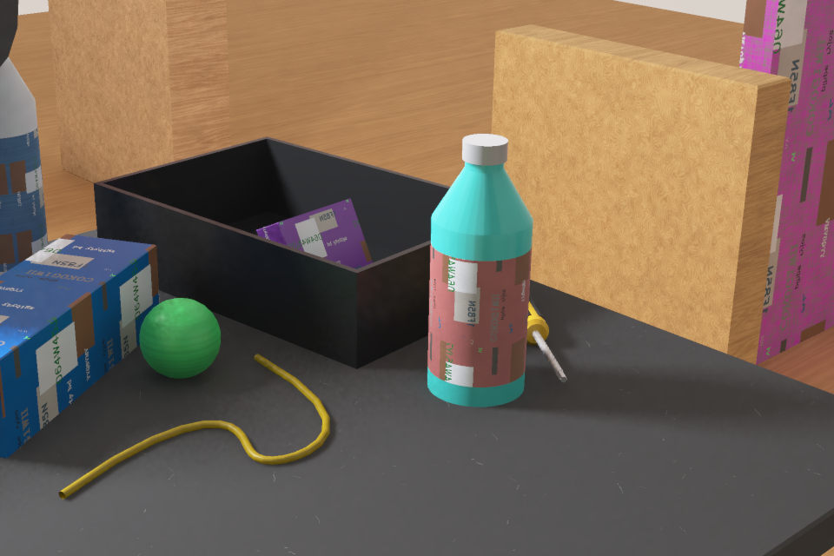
[INFO] the bottle at (x=479, y=281) to the surface at (x=320, y=314) straight line: 149 mm
[INFO] the bottle at (x=479, y=281) z-depth: 878 mm
[INFO] measured depth of the ball at (x=180, y=338): 912 mm
[INFO] direct distance the ball at (x=180, y=338)–the surface at (x=443, y=357): 181 mm
[INFO] the surface at (x=29, y=434) to the surface at (x=176, y=150) straight line: 2442 mm
[INFO] the surface at (x=29, y=434) or the surface at (x=411, y=47) farther away: the surface at (x=411, y=47)
